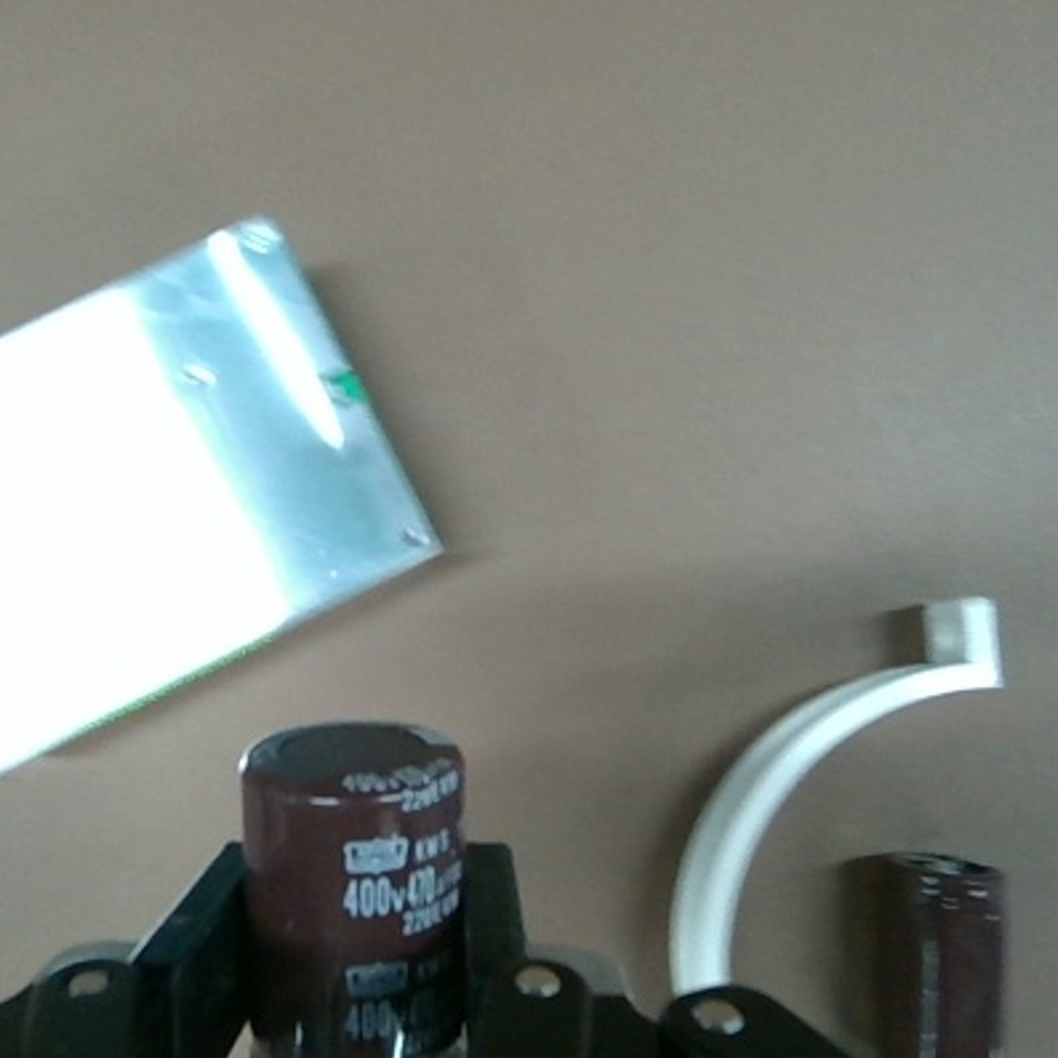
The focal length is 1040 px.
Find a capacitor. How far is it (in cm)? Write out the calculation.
Pixel: (350, 923)
Edge pixels: (251, 926), (462, 926)
Span in pixels = 462 - 251 = 211 px
Physical span ≈ 2.7 cm
Depth = focal length × physical span / span in pixels = 1040 × 2.7 / 211 = 13.3 cm
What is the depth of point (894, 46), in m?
0.318
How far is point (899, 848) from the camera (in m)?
0.305
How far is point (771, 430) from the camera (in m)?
0.310
